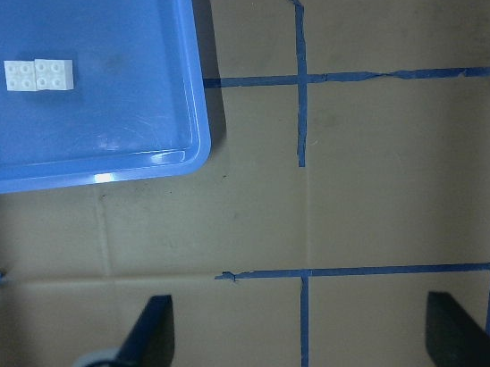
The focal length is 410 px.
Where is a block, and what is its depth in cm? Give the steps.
Position in the image: (54, 76)
Opposite edges: (36, 74), (72, 74)
Apparent size = 72 - 36 = 36 px
True size: about 3.7 cm
Depth = focal length * true size / apparent size = 410 * 3.7 / 36 = 42.1 cm
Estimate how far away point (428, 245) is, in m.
0.506
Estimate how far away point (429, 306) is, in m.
0.142
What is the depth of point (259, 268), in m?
0.515
